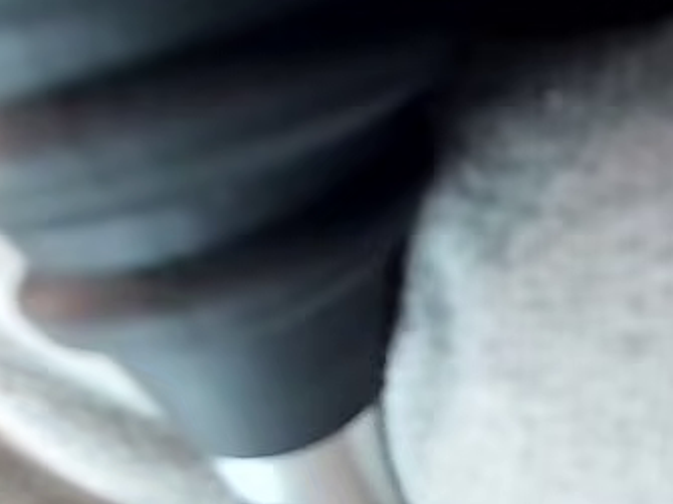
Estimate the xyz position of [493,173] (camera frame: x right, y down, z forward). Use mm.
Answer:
(16, -8, 64)

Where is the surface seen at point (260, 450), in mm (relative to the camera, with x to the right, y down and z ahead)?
(-10, 25, 76)

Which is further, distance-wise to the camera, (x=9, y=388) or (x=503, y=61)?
(x=9, y=388)

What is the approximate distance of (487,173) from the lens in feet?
0.212

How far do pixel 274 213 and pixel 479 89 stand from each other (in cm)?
2.5

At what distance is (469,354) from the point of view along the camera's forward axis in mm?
68

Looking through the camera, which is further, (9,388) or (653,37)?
(9,388)

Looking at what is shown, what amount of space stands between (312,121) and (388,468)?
1.87 inches

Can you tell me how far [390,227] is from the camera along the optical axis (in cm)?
6.7

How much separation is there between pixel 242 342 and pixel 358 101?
2.8 centimetres

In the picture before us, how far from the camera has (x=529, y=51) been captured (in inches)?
2.54

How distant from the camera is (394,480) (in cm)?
8.1

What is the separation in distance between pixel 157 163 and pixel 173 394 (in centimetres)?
2.9

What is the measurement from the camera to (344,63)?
0.060 meters

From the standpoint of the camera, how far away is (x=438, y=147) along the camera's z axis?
6.8 centimetres

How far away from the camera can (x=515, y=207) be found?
2.46 inches

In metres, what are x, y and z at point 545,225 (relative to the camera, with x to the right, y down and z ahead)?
(0.021, -0.003, 0.060)

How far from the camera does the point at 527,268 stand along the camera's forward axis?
0.062m

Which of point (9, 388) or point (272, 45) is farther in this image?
point (9, 388)

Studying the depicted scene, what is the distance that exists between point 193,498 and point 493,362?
0.055 m
